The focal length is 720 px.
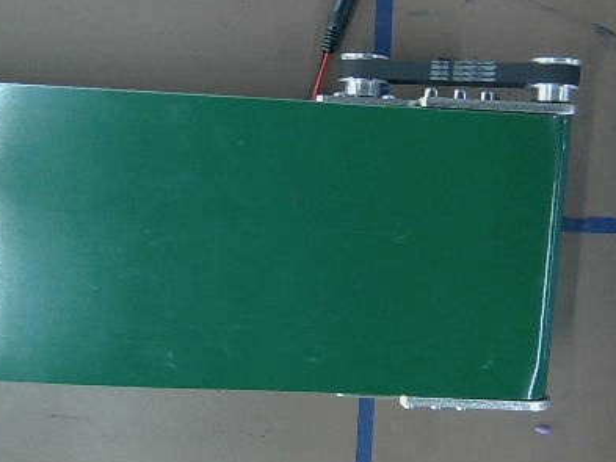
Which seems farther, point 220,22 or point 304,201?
point 220,22

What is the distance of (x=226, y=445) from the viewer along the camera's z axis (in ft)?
1.48

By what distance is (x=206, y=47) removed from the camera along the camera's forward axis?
426 mm

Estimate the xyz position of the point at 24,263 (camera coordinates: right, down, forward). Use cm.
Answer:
(-14.2, 1.7, 36.9)

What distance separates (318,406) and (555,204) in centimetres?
19.0

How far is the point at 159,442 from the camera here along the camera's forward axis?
45.0 centimetres

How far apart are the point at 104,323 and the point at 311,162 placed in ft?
0.44

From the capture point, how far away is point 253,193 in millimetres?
367

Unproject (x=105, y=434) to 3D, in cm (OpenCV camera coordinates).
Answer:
(-12.5, 12.6, 44.9)

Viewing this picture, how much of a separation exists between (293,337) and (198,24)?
190mm

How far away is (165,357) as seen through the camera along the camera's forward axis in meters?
0.37

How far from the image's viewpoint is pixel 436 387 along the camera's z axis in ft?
1.23

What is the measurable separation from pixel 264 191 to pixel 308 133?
36mm

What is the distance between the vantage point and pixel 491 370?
37.5 centimetres

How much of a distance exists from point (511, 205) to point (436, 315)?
68mm

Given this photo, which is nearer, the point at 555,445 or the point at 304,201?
the point at 304,201

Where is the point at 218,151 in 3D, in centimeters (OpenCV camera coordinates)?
(-4.4, -4.0, 36.4)

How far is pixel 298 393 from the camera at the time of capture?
1.471 ft

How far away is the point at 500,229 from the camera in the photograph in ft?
1.21

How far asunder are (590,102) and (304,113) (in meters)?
0.19

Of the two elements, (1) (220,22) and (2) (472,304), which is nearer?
(2) (472,304)
